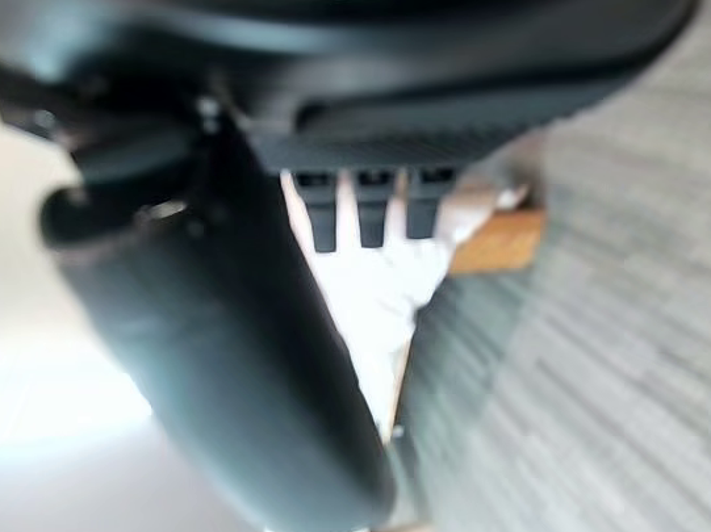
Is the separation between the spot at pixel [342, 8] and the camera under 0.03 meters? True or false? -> false
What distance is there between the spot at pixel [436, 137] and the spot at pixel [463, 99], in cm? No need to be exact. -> I get 1 centimeter.
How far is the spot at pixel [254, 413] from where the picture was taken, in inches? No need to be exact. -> Estimated at 3 inches.
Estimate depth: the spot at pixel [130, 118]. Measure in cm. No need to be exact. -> The depth is 6 centimeters.
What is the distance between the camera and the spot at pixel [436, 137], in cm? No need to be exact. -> Around 7 centimeters.
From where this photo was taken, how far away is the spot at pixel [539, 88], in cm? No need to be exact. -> The camera is 7 centimeters from the spot at pixel [539, 88].
